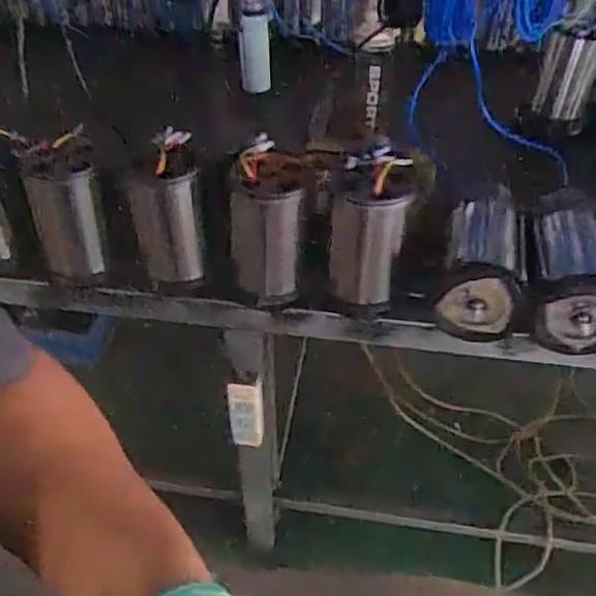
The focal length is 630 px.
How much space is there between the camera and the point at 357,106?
4.254 feet

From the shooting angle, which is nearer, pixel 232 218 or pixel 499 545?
pixel 232 218

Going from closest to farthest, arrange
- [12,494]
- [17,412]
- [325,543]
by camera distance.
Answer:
[12,494], [17,412], [325,543]

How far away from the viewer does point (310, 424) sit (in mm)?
1566

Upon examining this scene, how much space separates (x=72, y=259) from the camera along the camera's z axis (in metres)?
0.981

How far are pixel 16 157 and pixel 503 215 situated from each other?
2.423ft

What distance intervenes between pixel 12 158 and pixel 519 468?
4.485ft

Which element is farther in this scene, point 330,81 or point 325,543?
point 325,543

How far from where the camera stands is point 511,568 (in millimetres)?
1359

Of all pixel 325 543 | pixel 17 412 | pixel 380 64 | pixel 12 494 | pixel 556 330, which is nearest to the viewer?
pixel 12 494

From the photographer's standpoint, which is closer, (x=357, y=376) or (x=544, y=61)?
(x=544, y=61)

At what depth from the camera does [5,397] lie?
386 millimetres

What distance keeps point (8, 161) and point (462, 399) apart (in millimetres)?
1211

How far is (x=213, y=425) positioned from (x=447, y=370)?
73.2cm

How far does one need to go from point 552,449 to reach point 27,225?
1.332 metres

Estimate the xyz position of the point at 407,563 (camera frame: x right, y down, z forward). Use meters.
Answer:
(0.246, 0.598, 1.431)

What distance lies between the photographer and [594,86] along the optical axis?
4.533 ft

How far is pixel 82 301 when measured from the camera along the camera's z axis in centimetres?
102.3

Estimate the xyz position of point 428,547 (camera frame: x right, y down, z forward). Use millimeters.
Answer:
(292, 558, 1416)

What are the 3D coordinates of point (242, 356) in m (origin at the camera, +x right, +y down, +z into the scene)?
(-0.091, 0.096, 1.046)

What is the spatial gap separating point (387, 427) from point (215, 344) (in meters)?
0.676

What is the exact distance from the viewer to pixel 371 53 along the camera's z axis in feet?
3.739

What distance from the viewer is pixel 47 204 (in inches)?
36.84
